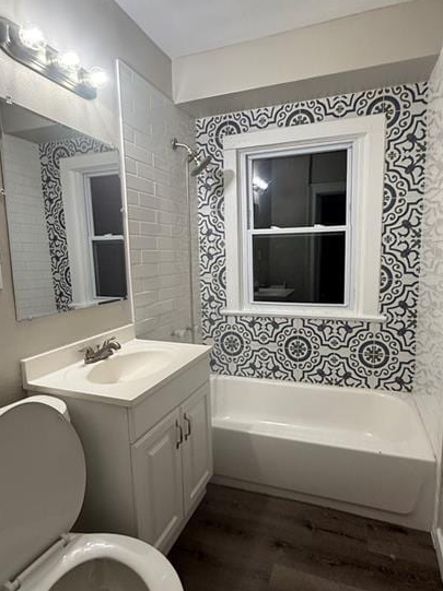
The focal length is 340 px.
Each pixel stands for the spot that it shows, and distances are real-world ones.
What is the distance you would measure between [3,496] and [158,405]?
1.68 ft

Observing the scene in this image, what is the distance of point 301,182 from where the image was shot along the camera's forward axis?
2.34 meters

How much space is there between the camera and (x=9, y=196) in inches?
49.2

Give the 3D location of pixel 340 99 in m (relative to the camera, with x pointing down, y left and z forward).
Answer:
(-1.21, -0.75, 2.06)

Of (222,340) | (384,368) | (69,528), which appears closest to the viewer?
(69,528)

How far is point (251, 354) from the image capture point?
251 cm

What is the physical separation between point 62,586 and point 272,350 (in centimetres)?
172

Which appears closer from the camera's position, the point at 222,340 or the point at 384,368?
the point at 384,368

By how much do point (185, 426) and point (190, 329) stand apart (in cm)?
106

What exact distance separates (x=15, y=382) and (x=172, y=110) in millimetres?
1808

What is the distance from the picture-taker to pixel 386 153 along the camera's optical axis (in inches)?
78.8

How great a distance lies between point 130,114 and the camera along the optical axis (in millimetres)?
1824

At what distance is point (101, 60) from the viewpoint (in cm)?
165

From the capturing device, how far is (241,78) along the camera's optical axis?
6.51 ft

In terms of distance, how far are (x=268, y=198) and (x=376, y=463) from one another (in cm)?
179

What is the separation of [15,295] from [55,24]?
1109 mm

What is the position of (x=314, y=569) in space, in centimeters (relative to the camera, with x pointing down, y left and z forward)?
(118, -40, 140)

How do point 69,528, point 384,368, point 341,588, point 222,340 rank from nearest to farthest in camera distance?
point 69,528, point 341,588, point 384,368, point 222,340

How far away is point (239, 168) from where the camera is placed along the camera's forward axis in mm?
2386

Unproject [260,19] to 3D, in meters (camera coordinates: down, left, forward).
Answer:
(-1.46, -0.22, 1.79)

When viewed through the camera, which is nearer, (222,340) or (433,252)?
(433,252)

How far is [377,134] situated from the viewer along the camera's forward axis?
2.00 meters

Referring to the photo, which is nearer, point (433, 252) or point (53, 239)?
point (53, 239)
